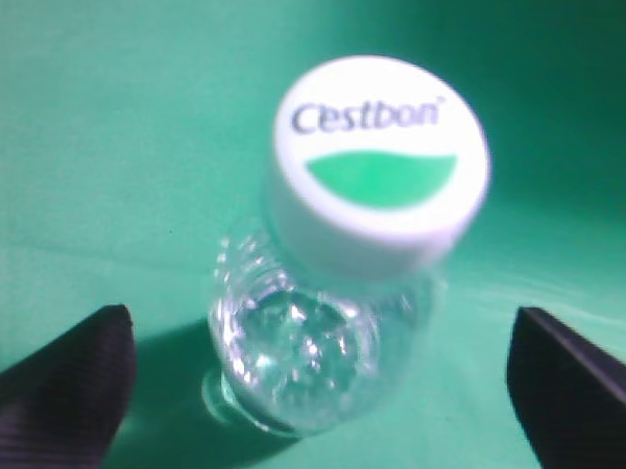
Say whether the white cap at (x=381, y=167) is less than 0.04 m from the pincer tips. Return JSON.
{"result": false}

